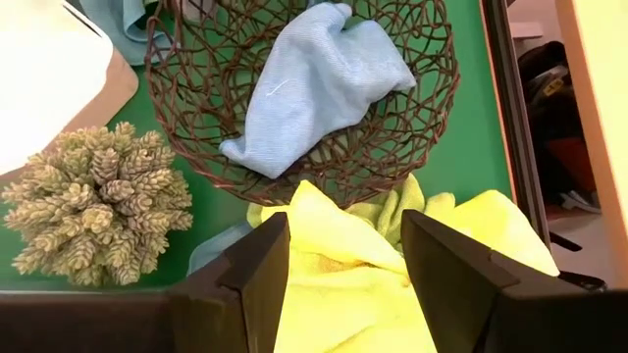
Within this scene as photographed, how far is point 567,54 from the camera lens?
46.3 cm

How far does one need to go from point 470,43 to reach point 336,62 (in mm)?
233

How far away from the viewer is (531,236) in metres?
0.34

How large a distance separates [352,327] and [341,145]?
21.6cm

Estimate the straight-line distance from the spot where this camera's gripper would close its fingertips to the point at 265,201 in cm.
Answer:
18.8

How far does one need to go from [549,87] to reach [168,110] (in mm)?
1010

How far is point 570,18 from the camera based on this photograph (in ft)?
1.50

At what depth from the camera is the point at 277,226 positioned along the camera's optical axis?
9.1 cm

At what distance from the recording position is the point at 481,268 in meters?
0.07

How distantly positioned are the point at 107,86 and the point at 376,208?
32.2 cm

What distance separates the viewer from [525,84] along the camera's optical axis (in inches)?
36.92

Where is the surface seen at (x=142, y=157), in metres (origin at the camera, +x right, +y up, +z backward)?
(-0.154, 0.017, -0.286)

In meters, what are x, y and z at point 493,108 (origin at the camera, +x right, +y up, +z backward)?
(0.249, 0.094, -0.439)

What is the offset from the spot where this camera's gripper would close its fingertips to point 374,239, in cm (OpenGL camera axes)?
(4.4, -3.8, -17.3)

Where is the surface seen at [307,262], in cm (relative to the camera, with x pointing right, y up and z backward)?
(-0.5, -7.7, -28.5)

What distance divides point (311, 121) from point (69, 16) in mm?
287

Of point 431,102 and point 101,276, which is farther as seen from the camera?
point 431,102

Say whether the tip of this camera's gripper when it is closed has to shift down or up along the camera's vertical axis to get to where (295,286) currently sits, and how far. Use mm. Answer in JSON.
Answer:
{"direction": "down", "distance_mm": 78}

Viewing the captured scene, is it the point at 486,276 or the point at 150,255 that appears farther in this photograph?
the point at 150,255

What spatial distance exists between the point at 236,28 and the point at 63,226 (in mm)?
288

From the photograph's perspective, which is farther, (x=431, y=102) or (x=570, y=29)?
(x=570, y=29)

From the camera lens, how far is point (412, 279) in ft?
0.32

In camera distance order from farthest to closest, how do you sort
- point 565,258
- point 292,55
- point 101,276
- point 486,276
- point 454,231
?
point 565,258, point 292,55, point 101,276, point 454,231, point 486,276

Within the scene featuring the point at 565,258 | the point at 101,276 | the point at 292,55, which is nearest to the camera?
the point at 101,276

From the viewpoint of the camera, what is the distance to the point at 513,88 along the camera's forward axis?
433 mm

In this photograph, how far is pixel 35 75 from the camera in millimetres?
337

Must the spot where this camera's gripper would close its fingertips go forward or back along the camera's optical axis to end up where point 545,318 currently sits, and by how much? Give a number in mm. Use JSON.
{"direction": "back", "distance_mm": 62}
